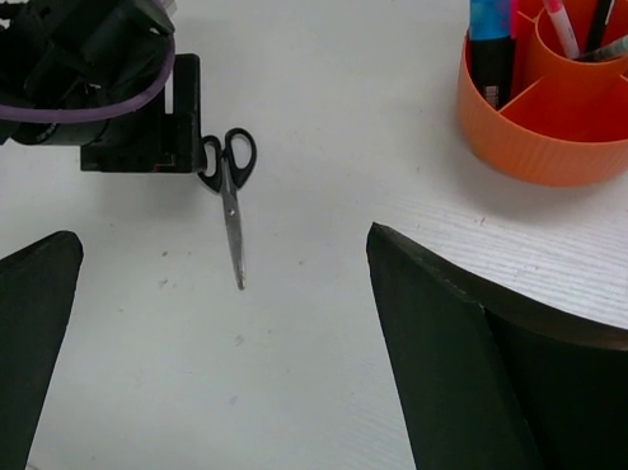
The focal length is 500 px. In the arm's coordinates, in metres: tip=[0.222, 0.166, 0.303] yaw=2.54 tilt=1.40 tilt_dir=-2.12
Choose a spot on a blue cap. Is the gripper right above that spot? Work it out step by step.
Blue cap: pixel (490, 5)
Where the gripper would land: (341, 371)
Offset right in the picture ≈ 0.142 m
Offset up in the picture ≈ 0.216 m
Picture right, in the arm's axes = (cos(yaw), sin(yaw)) = (cos(2.54), sin(2.54)) = (-0.824, 0.566)
Picture up, in the arm's axes = (-sin(yaw), cos(yaw)) = (-0.566, -0.824)
Move = offset right · picture right + offset up · picture up = 0.142 · (-0.824, 0.566) + 0.216 · (-0.566, -0.824) = (-0.239, -0.098) m
New position = tip + move = (0.222, 0.166) + (-0.239, -0.098) = (-0.017, 0.068) m
Length of the move = √((-0.239)² + (-0.098)²) = 0.258 m
Lined up (within 0.02 m)? 0.258 ≥ 0.02, so no
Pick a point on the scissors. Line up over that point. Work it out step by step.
Scissors: pixel (228, 177)
Where the gripper would land: (341, 371)
Offset right in the picture ≈ -0.087 m
Offset up in the picture ≈ 0.177 m
Picture right, in the arm's axes = (cos(yaw), sin(yaw)) = (cos(2.54), sin(2.54)) = (-0.824, 0.566)
Picture up, in the arm's axes = (-sin(yaw), cos(yaw)) = (-0.566, -0.824)
Move = offset right · picture right + offset up · picture up = -0.087 · (-0.824, 0.566) + 0.177 · (-0.566, -0.824) = (-0.028, -0.195) m
New position = tip + move = (0.222, 0.166) + (-0.028, -0.195) = (0.194, -0.029) m
Length of the move = √((-0.028)² + (-0.195)²) = 0.197 m
Lined up already (within 0.02 m)? 0.197 ≥ 0.02, so no
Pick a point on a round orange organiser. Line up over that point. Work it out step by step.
Round orange organiser: pixel (570, 128)
Where the gripper would land: (341, 371)
Offset right in the picture ≈ 0.187 m
Offset up in the picture ≈ 0.146 m
Picture right, in the arm's axes = (cos(yaw), sin(yaw)) = (cos(2.54), sin(2.54)) = (-0.824, 0.566)
Picture up, in the arm's axes = (-sin(yaw), cos(yaw)) = (-0.566, -0.824)
Move = offset right · picture right + offset up · picture up = 0.187 · (-0.824, 0.566) + 0.146 · (-0.566, -0.824) = (-0.237, -0.014) m
New position = tip + move = (0.222, 0.166) + (-0.237, -0.014) = (-0.015, 0.152) m
Length of the move = √((-0.237)² + (-0.014)²) = 0.237 m
Lined up already (within 0.02 m)? 0.237 ≥ 0.02, so no
